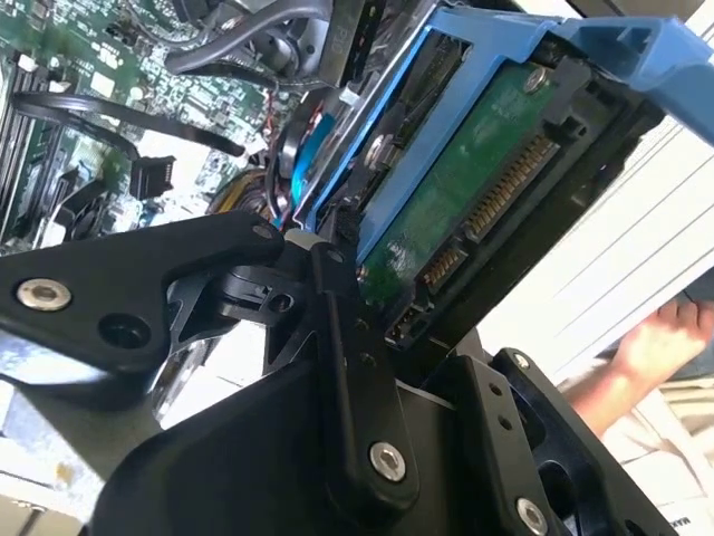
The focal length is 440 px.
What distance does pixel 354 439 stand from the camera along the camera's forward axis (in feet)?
0.21

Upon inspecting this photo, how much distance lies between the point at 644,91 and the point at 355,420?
0.07 m

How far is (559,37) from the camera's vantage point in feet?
0.30

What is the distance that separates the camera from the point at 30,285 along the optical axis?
63 mm

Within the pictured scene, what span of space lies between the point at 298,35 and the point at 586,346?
0.40 metres

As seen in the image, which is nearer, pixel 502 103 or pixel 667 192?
pixel 502 103

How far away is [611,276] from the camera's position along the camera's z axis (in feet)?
1.34

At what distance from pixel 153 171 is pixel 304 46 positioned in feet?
0.63

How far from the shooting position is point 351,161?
0.19 metres

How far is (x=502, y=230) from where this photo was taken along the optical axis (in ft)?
0.30

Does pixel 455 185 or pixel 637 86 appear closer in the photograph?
pixel 637 86

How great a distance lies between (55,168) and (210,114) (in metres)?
0.13

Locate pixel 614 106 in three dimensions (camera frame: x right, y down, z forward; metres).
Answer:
(0.047, -0.029, 0.079)

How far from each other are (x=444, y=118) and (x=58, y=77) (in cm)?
29.7

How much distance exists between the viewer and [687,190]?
0.36 metres

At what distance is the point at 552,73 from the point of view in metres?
0.09

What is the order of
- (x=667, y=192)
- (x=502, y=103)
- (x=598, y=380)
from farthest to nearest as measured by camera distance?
1. (x=598, y=380)
2. (x=667, y=192)
3. (x=502, y=103)

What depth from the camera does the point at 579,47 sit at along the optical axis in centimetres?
8.9

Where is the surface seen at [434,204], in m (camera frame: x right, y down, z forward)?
(0.020, -0.016, 0.112)

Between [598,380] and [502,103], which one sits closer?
[502,103]

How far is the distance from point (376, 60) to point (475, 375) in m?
0.16

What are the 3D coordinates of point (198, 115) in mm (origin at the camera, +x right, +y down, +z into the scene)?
(-113, -108, 315)

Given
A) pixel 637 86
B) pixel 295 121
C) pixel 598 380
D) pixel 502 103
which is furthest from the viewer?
pixel 598 380
